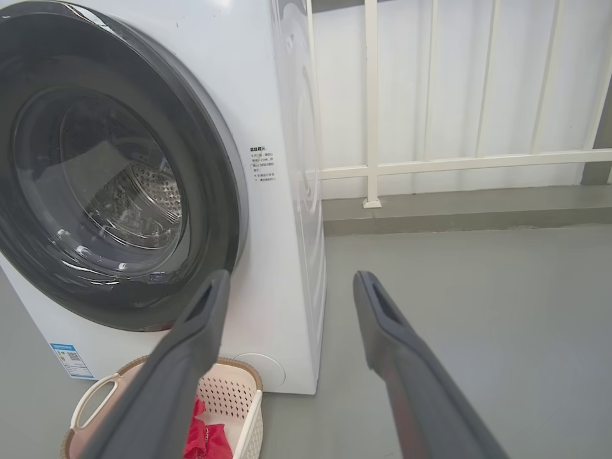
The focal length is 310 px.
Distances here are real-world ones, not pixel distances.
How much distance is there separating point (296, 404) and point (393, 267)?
56.3 centimetres

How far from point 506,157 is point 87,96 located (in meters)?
1.247

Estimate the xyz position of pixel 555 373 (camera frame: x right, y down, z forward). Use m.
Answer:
(0.471, 0.273, 0.605)

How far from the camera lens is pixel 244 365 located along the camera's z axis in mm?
506

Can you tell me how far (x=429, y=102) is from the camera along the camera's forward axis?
1099 millimetres

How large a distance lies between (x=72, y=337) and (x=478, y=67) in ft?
4.506

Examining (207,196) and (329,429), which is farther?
(329,429)

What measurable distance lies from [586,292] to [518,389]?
1.352ft

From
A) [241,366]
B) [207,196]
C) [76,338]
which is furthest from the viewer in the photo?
[76,338]

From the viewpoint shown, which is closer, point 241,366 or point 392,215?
point 241,366

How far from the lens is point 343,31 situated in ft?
3.359

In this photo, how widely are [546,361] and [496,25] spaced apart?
978 mm

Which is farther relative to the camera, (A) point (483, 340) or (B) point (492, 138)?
(B) point (492, 138)

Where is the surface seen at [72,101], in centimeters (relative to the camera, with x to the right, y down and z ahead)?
(-34.9, -19.3, 43.5)

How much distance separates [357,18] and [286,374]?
1059 mm

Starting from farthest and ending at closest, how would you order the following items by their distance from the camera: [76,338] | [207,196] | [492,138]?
1. [492,138]
2. [76,338]
3. [207,196]

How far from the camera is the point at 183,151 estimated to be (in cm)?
36.7

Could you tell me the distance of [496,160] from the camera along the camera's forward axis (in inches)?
44.98

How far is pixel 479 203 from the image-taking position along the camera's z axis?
1224mm

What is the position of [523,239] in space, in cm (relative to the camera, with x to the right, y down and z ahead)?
(73.8, 3.5, 110.3)

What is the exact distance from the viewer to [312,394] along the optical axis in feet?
1.874

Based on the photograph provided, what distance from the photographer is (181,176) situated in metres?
0.388

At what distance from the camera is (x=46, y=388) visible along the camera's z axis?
2.166 feet
